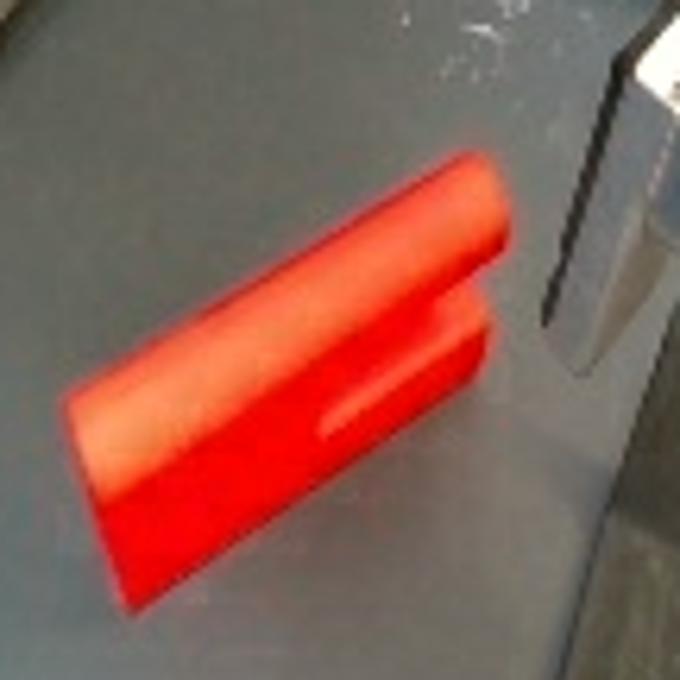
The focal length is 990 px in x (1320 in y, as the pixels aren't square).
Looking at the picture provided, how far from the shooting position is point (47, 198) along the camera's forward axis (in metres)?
0.279

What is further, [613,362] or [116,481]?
[613,362]

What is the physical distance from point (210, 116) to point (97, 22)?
49mm

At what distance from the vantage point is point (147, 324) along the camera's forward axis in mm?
263

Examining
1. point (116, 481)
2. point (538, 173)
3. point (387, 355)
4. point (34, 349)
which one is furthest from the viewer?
point (538, 173)

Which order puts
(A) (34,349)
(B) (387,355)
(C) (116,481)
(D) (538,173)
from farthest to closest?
(D) (538,173) → (A) (34,349) → (B) (387,355) → (C) (116,481)

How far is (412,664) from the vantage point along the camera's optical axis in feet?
0.748

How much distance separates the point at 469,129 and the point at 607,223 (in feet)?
0.578

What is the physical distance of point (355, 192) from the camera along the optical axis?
0.285m

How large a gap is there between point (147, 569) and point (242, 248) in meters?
0.082

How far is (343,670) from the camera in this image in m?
0.226

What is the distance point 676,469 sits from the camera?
23.2 cm

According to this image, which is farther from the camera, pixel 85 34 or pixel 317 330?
pixel 85 34

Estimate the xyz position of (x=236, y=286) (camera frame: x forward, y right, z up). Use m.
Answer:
(0.270, -0.029, 0.011)

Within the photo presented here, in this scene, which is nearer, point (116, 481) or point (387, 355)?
point (116, 481)

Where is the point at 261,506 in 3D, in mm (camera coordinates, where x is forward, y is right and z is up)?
(231, -19, -29)

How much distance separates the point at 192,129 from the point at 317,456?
0.322 ft

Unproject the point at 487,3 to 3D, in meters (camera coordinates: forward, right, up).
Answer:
(0.320, 0.048, 0.083)

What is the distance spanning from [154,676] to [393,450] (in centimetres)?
7.1

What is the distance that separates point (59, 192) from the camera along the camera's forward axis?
0.919 ft

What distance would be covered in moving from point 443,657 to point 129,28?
177 mm

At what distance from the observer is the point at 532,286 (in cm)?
27.4

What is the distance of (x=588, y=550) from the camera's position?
24.1 cm
